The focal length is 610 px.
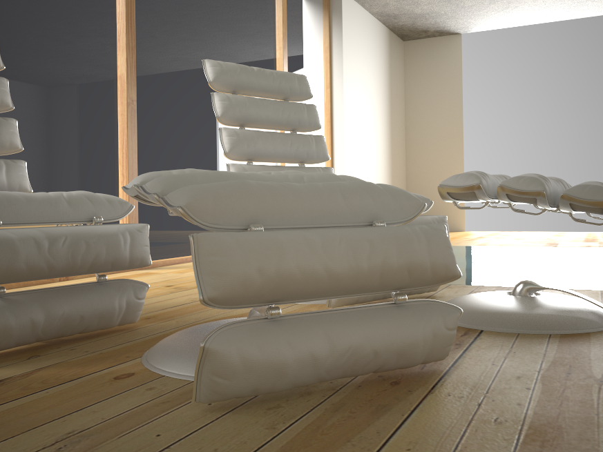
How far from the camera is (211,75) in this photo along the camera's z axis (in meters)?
2.52

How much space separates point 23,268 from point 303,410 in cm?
78

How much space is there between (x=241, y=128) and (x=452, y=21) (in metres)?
5.16

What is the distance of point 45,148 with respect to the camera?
9.58 feet

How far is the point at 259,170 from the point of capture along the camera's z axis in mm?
2464

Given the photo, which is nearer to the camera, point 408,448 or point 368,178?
point 408,448

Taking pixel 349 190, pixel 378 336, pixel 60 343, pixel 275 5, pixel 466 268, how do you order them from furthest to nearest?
pixel 275 5
pixel 466 268
pixel 60 343
pixel 349 190
pixel 378 336

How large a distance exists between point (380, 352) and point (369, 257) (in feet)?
0.59

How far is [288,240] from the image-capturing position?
1071 millimetres

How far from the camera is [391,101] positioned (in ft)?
24.0

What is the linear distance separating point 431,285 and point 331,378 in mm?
295

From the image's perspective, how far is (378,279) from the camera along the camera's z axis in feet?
3.80

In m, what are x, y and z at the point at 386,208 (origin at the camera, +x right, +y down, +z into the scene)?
(0.18, -0.04, 1.30)

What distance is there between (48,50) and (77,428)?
2425 mm

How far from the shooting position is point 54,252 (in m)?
1.49

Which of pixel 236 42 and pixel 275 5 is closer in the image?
pixel 236 42

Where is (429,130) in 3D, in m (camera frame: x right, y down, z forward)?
(1.62, -1.21, 7.67)

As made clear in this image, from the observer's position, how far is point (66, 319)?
156cm

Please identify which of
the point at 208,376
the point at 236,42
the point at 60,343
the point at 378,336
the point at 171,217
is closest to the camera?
the point at 208,376

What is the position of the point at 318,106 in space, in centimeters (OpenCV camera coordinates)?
(16, -113, 575)

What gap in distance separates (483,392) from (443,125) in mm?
6818

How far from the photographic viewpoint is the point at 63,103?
3.01m

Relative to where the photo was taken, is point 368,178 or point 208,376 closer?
point 208,376
